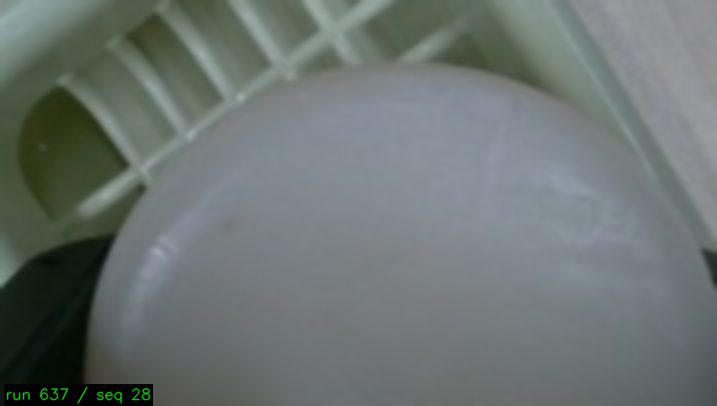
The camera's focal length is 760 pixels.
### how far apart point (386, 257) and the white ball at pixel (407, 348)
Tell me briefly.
Somewhere around 0.3 inches.

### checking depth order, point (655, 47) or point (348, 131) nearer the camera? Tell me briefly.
Point (348, 131) sits closer.

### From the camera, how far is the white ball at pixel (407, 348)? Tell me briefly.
Close to 2.8 inches.

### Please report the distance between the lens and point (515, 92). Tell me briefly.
I'd estimate 2.9 inches.

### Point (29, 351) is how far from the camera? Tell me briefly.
Depth: 2.7 inches.

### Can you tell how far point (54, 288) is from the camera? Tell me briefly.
Around 3.4 inches.

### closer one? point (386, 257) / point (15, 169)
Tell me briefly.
Point (386, 257) is closer.

